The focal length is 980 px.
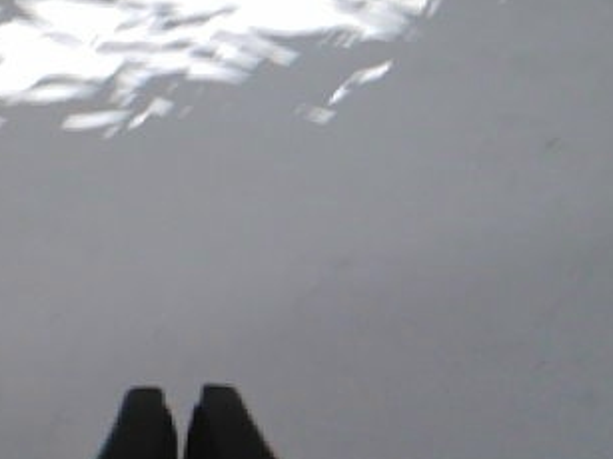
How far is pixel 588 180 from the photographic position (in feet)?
0.763

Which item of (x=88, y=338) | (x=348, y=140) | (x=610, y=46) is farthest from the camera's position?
(x=610, y=46)

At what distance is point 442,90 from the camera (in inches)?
8.98

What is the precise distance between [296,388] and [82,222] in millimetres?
55

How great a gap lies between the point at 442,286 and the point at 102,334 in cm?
7.2

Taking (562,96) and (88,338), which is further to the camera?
(562,96)

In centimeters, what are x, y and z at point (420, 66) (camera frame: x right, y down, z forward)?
(2.6, -3.7, 22.8)

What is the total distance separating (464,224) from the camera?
0.221m

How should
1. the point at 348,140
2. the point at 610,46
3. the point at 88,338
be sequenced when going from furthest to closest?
the point at 610,46 → the point at 348,140 → the point at 88,338

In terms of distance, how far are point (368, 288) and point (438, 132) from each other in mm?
41

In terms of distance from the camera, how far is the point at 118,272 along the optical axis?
0.197 metres

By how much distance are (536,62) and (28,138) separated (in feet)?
0.390

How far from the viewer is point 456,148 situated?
22.5 cm

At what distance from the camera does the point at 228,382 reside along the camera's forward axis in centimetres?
20.0

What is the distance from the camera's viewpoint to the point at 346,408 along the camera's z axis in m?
0.202

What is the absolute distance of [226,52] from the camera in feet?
0.704

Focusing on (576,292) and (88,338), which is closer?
(88,338)

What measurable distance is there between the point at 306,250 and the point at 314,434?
37 mm

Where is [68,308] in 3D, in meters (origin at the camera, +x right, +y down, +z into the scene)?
(-0.047, 0.016, 0.194)

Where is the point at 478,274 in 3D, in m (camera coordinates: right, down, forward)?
(0.036, 0.009, 0.218)

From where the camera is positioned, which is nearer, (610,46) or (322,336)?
(322,336)

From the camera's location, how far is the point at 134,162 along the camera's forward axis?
20.2cm

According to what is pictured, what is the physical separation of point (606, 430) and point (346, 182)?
2.87 inches
